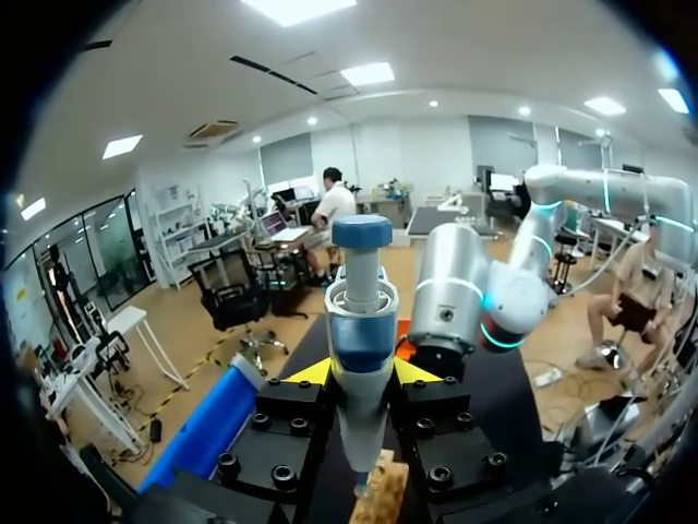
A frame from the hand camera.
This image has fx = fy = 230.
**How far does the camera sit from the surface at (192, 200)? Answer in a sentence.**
The depth is 3.69 m.

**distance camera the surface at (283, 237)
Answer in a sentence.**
The camera is 2.13 m from the surface at (283, 237).

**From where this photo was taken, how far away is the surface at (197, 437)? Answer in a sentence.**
The surface at (197, 437) sits about 0.18 m away.

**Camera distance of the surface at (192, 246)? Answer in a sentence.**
That's 3.70 m.

